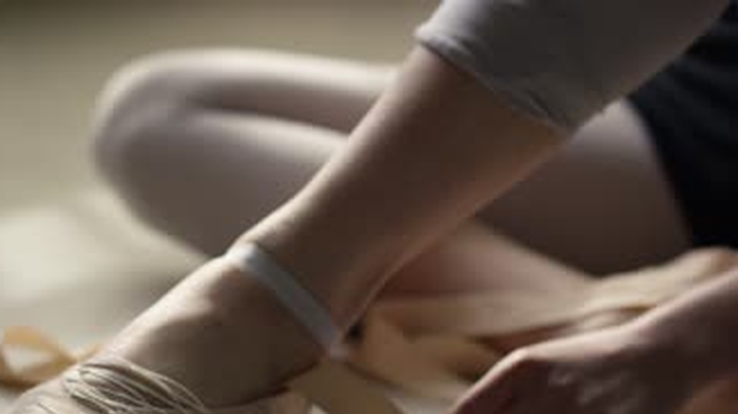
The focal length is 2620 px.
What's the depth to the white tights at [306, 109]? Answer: 1540 mm
